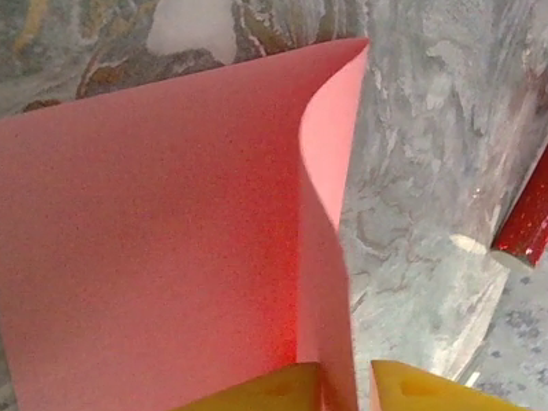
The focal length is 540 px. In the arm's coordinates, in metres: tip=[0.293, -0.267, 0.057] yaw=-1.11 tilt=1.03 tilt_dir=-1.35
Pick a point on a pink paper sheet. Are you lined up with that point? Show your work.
Pink paper sheet: pixel (155, 220)
Where the gripper would land, going straight down: (173, 294)
Error right in the image: about 0.001 m
Error up in the image: about 0.020 m
Image right, in the arm's axes = (cos(yaw), sin(yaw)) = (cos(-1.11), sin(-1.11)) = (0.445, -0.896)
Image up, in the arm's axes = (-sin(yaw), cos(yaw)) = (0.896, 0.445)
Move = error right * image right + error up * image up = 0.001 * (0.445, -0.896) + 0.020 * (0.896, 0.445) = (0.018, 0.008) m
Target = tip + move = (0.293, -0.267) + (0.018, 0.008) = (0.311, -0.259) m
Length of the move = sqrt(0.018^2 + 0.008^2) = 0.01970 m
Lined up (within 0.02 m)? 0.01970 < 0.02, so yes
